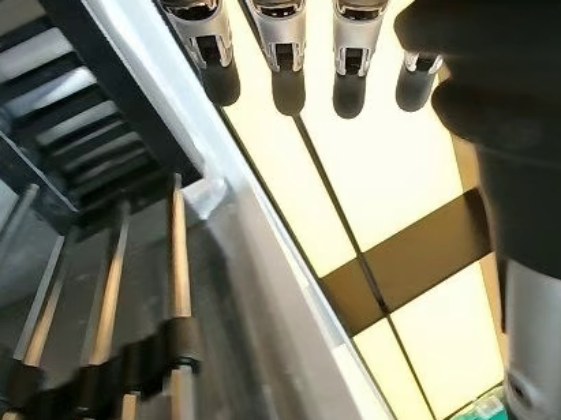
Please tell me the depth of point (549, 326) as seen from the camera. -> 81 mm.
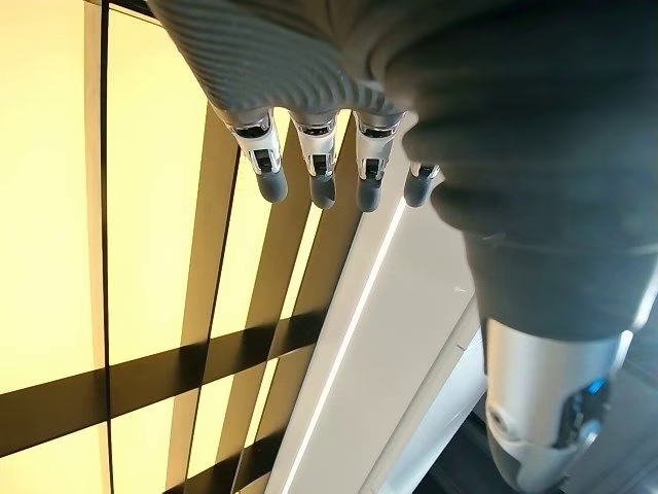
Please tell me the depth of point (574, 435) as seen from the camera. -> 85 mm.
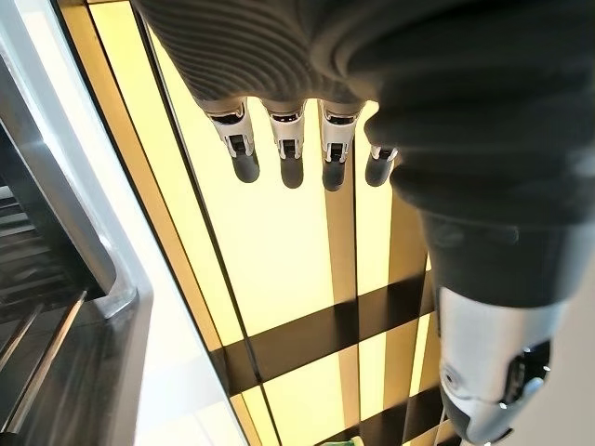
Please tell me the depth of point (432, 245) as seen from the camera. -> 73 mm.
